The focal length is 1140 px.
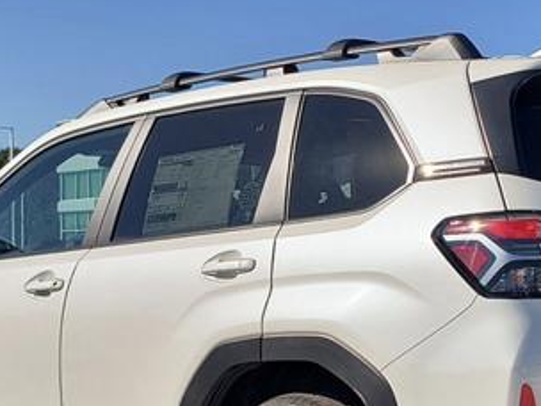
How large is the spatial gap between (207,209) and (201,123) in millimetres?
406

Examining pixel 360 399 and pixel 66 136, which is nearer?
pixel 360 399

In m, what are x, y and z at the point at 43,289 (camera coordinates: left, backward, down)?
(0.95, -4.82, 0.36)

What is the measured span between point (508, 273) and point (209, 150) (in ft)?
5.26

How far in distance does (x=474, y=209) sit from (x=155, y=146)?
5.63 ft

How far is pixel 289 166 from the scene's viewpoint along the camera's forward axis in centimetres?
421

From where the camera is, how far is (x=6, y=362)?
4962mm

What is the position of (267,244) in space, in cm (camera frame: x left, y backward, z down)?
(1, -403, 15)

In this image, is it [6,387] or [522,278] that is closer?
[522,278]

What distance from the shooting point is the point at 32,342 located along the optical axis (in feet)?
15.8

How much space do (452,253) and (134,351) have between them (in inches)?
57.2

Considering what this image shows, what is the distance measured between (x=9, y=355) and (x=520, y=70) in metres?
2.53

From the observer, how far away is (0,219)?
538cm

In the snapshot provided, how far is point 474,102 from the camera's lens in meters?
3.72

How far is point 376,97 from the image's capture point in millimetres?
3999

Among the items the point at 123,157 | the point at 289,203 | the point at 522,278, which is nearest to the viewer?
the point at 522,278

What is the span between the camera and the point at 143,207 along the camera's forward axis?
4697mm

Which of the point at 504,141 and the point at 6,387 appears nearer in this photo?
the point at 504,141

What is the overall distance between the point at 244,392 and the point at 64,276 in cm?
100

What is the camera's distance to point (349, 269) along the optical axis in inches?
147

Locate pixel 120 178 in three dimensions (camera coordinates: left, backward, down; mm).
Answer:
(627, -4823, -99)

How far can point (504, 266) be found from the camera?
3372 millimetres

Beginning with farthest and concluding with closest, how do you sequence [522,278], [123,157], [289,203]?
[123,157]
[289,203]
[522,278]
